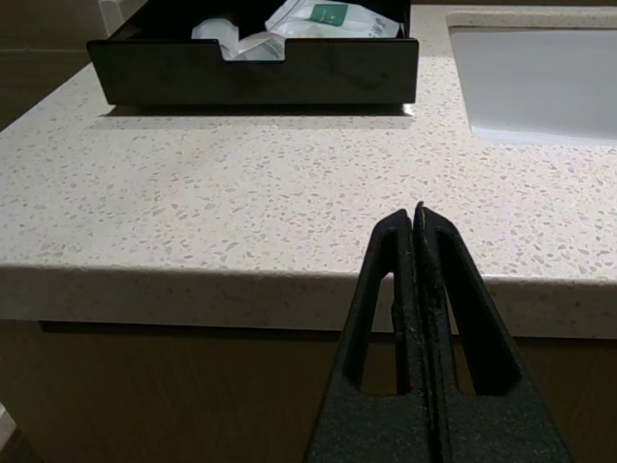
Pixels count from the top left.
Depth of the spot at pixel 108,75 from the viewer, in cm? Maybe 38cm.
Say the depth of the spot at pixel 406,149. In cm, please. Estimated at 34cm.
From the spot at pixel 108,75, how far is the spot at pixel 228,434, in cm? Somewhere around 25cm.
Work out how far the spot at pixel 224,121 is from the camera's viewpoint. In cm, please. 38cm or so.
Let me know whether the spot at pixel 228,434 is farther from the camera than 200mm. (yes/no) Yes
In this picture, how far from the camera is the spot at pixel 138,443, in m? The depth is 0.38m.
